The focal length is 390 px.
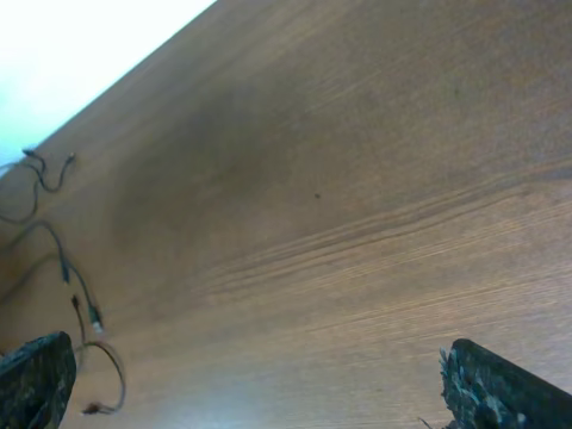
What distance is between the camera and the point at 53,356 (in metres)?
0.082

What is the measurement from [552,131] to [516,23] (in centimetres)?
11.3

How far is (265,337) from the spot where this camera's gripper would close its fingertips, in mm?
394

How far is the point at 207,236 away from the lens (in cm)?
53.0

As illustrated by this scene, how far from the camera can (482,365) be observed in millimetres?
82

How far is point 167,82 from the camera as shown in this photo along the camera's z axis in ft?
1.981

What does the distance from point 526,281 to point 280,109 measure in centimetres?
32.6

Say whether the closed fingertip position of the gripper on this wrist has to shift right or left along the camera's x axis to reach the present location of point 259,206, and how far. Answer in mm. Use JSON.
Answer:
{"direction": "left", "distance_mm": 29}

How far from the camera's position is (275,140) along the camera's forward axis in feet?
1.623

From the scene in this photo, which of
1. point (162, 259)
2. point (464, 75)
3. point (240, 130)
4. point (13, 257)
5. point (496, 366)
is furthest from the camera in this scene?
point (13, 257)

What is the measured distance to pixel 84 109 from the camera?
0.709 meters

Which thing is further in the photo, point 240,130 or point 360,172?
point 240,130

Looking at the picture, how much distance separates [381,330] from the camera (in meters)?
0.406

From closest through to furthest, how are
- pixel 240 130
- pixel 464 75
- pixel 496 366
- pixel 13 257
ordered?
pixel 496 366 → pixel 464 75 → pixel 240 130 → pixel 13 257

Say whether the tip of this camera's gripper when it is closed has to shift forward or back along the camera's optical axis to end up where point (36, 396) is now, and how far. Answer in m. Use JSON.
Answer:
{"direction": "back", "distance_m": 0.018}

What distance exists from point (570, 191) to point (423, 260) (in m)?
0.135

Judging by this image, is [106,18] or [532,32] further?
[106,18]

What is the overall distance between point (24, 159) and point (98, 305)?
40.7 cm

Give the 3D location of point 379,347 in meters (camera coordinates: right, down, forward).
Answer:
(0.096, 0.137, 0.406)

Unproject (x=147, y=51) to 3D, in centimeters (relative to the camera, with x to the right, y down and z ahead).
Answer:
(-23.2, -27.2, 63.1)

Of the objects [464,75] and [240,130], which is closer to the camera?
[464,75]

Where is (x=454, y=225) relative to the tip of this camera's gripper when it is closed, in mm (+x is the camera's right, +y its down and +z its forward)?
(169, -24, 290)

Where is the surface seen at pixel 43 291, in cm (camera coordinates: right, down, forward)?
(-46.3, 14.7, 70.9)

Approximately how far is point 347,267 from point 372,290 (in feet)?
0.118

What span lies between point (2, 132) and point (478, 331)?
33.35 inches

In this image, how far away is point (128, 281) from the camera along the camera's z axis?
59.8 cm

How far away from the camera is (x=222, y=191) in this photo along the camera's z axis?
1.726 feet
